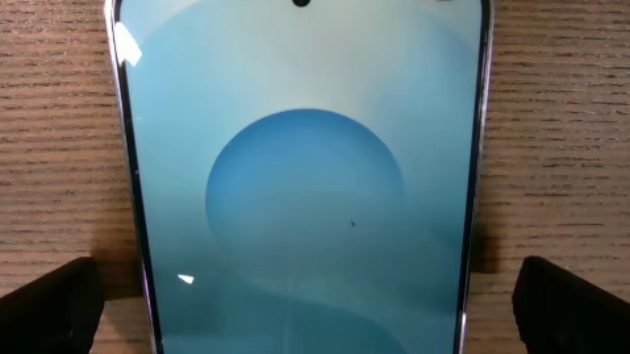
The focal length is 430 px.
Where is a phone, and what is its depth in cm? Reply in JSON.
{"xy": [301, 73], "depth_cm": 8.0}
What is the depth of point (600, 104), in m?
0.09
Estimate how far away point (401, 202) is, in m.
0.09
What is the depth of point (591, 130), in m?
0.10
